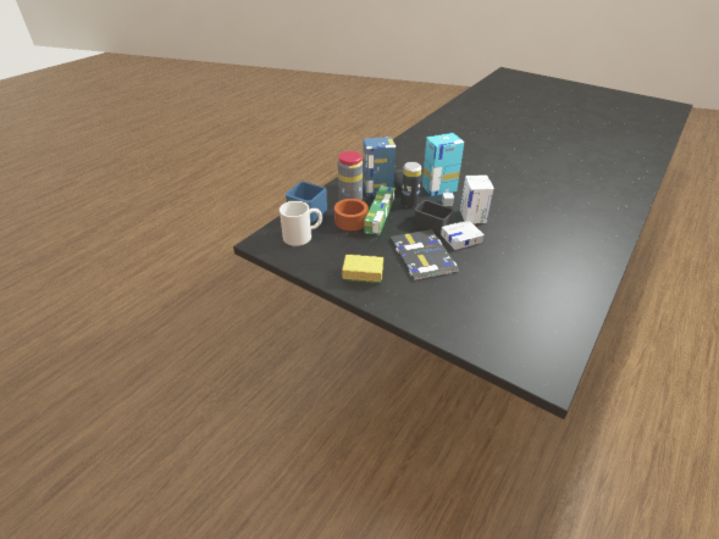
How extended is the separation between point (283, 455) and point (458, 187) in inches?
41.17

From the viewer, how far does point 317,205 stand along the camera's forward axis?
1411 millimetres

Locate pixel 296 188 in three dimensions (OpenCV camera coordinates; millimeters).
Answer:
(-190, -245, 1438)

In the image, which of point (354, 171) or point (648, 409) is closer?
point (354, 171)

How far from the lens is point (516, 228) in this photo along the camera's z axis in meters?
1.396

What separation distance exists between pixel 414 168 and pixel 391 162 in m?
0.101

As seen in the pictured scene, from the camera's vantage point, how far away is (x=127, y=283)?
2193 mm

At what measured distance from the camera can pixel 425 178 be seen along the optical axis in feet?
5.063

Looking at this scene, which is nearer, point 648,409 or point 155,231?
point 648,409

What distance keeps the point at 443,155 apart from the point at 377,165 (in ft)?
0.665

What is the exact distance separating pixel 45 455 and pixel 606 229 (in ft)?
6.177

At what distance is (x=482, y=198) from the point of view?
4.455 feet

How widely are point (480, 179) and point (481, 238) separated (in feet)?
0.586

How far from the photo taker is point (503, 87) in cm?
230.0

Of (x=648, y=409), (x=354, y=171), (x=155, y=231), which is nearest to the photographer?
(x=354, y=171)

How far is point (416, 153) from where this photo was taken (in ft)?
5.787

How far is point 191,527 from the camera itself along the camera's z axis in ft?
4.567

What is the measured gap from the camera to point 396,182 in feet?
5.069

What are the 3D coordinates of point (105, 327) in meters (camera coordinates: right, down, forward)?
(-1.045, 0.238, 1.987)

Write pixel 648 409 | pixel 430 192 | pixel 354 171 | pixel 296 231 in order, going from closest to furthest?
pixel 296 231, pixel 354 171, pixel 430 192, pixel 648 409

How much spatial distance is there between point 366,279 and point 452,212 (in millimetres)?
352

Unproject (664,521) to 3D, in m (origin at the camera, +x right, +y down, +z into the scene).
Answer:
(0.894, 0.737, 1.400)
